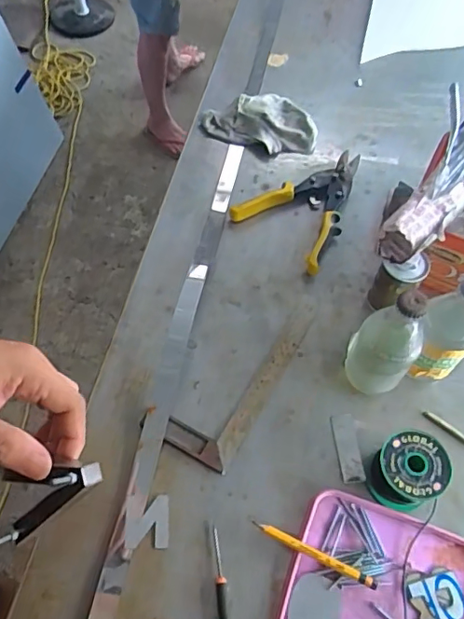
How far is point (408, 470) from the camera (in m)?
0.518
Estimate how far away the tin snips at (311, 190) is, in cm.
76.8
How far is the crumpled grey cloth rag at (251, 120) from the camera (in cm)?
84.4
